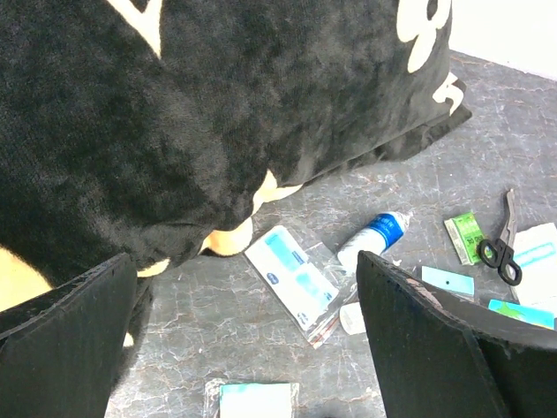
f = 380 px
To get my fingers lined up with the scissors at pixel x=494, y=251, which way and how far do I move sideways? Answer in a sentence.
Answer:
The lateral move that lines the hand up with the scissors at pixel x=494, y=251 is 29.3 centimetres right.
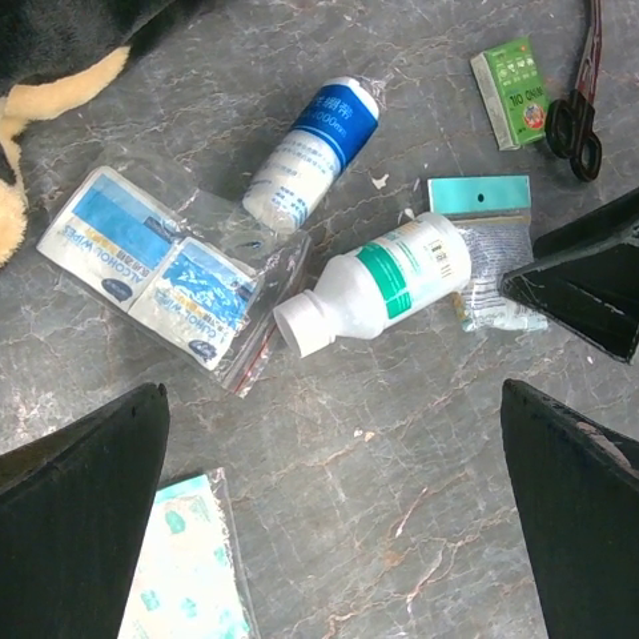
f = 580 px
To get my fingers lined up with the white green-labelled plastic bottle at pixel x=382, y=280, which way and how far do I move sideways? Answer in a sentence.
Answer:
The lateral move that lines the hand up with the white green-labelled plastic bottle at pixel x=382, y=280 is 2.4 centimetres right.
